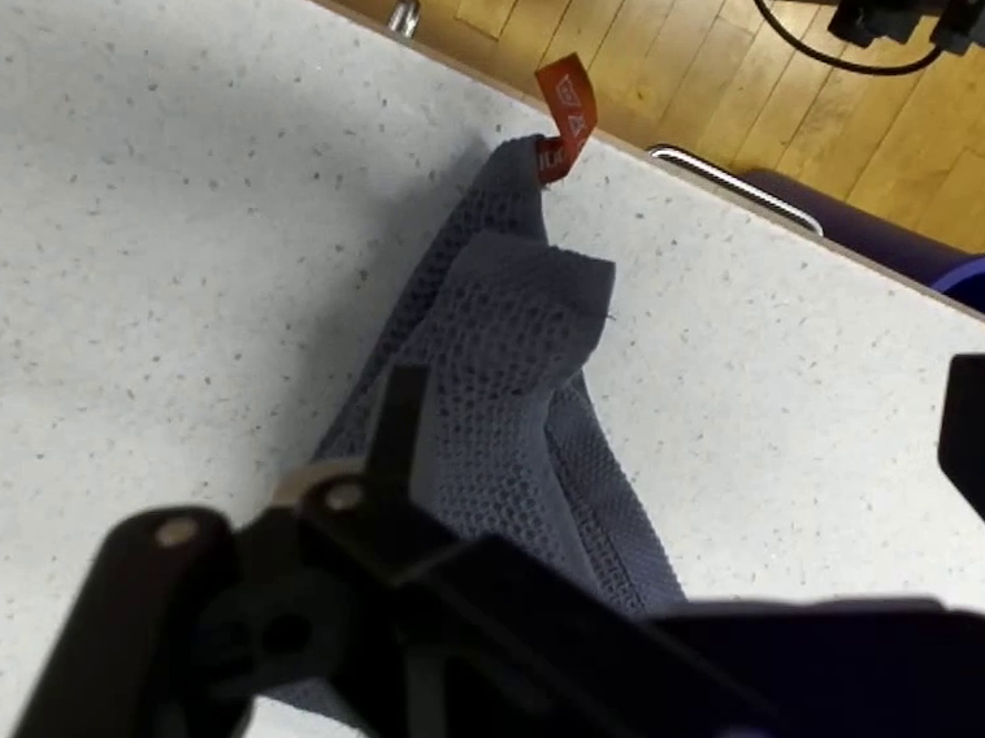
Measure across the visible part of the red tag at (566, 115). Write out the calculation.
Real span ≈ 3.3 cm
Endpoints: (565, 56), (567, 174)
Apparent span = √((567 − 565)² + (174 − 56)²) = 118 px
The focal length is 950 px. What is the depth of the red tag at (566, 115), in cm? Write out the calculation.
Depth = focal length × real span ÷ apparent span = 950 × 3.3 ÷ 118 = 26.6 cm
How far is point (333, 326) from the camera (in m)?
0.33
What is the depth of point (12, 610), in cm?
34.6
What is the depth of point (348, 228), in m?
0.31
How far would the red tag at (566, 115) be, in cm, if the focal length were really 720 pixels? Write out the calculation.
Depth = focal length × real span ÷ apparent span = 720 × 3.3 ÷ 118 = 20.1 cm
